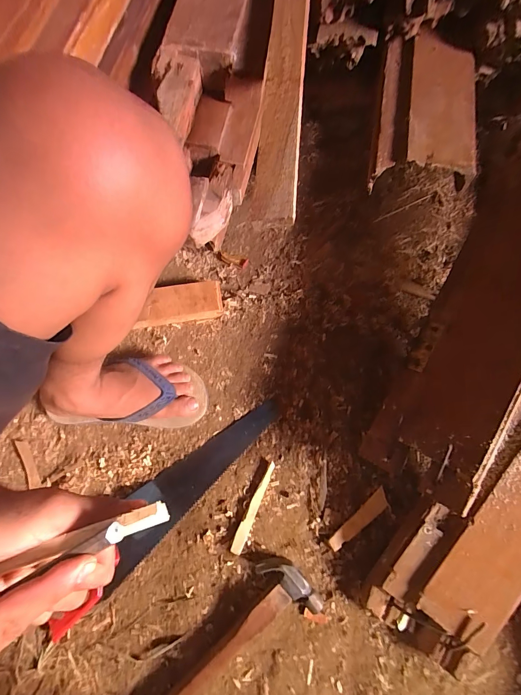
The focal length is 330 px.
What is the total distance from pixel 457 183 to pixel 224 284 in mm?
391

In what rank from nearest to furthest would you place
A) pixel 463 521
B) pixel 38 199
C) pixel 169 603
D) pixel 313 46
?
pixel 38 199 → pixel 463 521 → pixel 169 603 → pixel 313 46

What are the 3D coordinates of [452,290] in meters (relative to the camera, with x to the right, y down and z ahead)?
(0.273, -0.081, 0.467)

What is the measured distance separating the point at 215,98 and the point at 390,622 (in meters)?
0.737

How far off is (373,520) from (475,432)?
0.673 ft

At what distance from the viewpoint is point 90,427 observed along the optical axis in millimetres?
521

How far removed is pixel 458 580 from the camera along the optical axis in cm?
40.2

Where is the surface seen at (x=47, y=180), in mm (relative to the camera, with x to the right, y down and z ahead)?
(-95, -75, 147)

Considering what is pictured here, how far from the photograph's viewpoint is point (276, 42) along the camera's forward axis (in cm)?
40.6

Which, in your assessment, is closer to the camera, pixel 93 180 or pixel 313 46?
pixel 93 180

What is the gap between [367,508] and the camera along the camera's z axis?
487mm

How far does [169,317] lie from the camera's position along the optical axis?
0.545 meters

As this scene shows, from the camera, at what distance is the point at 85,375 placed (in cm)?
37.9

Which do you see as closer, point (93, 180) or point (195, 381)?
point (93, 180)

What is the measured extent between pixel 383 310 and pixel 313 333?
13.1 centimetres

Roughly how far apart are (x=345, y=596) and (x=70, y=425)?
47.6 centimetres

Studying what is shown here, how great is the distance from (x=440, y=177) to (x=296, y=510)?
0.722m

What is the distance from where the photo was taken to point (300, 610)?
1.484ft

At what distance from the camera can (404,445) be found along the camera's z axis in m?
0.426

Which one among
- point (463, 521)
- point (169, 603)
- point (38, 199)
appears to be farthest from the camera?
point (169, 603)

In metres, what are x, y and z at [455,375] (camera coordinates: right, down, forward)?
(0.252, 0.037, 0.424)

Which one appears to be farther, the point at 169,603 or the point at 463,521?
the point at 169,603

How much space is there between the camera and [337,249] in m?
0.640
